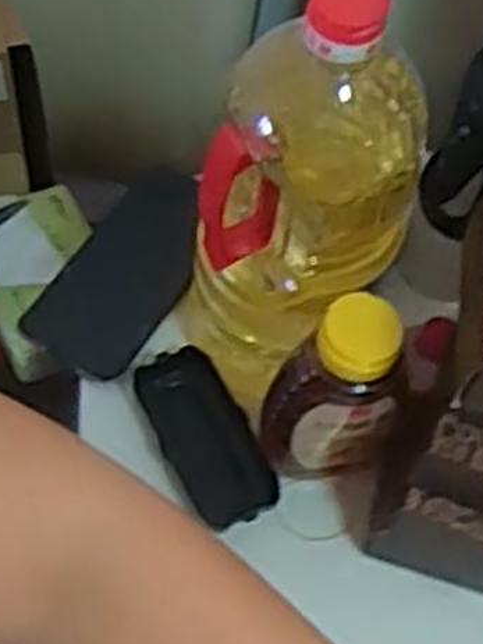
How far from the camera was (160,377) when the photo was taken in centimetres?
65.6

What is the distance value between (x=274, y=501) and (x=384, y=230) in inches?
6.82

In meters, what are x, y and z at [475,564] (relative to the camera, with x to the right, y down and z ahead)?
(0.128, 0.134, 0.617)

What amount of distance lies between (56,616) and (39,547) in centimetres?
3.1

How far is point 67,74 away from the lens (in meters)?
0.900

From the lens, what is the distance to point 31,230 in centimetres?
81.4

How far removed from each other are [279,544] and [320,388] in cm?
11.7

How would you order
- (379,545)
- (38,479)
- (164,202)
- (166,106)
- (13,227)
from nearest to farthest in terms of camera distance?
(38,479), (379,545), (164,202), (13,227), (166,106)

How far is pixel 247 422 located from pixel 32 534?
276 mm

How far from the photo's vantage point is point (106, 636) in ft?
1.337

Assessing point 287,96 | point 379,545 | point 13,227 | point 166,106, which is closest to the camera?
point 287,96

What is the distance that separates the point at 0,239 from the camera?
81.0cm

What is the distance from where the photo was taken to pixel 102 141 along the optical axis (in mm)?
932

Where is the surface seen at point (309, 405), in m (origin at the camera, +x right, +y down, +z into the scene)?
(0.035, 0.043, 0.565)

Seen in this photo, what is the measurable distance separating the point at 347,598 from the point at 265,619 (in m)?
0.197

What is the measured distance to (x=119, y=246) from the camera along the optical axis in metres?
0.685

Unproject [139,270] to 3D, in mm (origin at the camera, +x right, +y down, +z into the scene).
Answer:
(-65, -33, 681)

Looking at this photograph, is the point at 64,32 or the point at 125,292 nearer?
the point at 125,292

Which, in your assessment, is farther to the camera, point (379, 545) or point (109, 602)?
point (379, 545)

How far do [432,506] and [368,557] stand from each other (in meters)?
0.091

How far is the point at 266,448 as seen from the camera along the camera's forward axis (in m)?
0.648

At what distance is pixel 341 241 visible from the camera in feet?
1.825

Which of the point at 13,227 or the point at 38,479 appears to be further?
the point at 13,227
